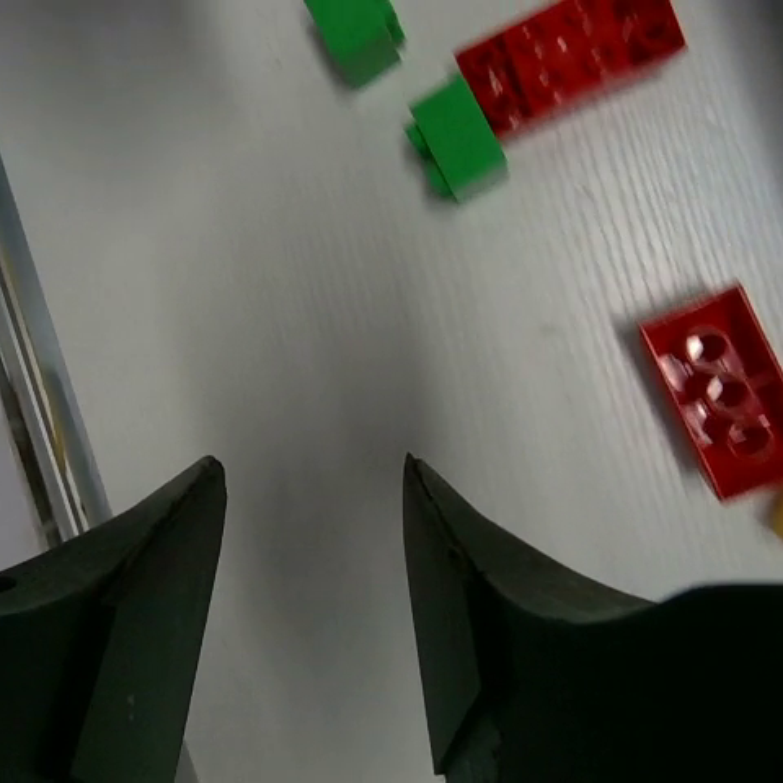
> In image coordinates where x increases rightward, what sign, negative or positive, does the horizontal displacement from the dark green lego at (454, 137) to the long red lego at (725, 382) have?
Positive
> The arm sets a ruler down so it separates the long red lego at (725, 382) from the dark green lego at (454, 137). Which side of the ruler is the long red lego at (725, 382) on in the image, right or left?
Right
